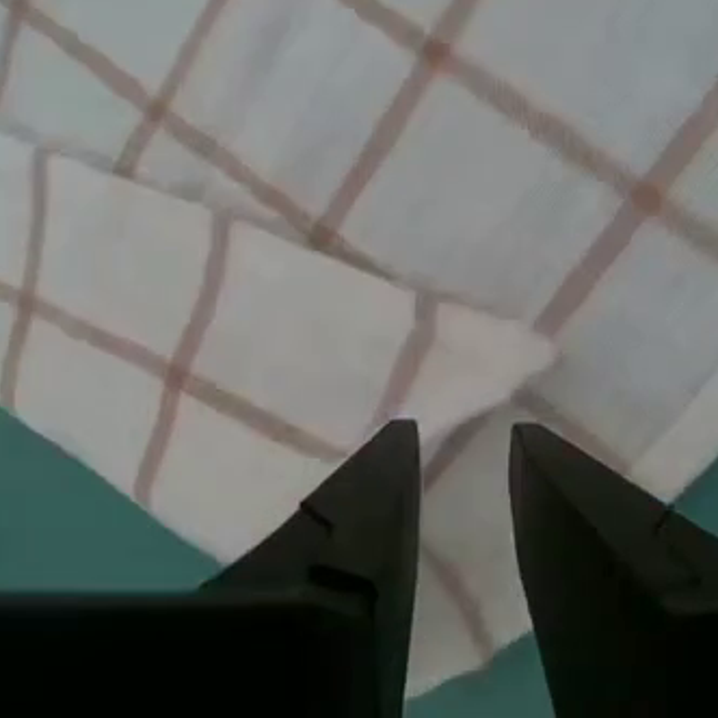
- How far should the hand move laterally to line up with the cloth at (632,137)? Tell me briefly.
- That's 4.1 centimetres to the right.
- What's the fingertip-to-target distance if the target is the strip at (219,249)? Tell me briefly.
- That's about 11.2 centimetres.
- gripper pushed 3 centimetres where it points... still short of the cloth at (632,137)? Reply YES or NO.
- YES
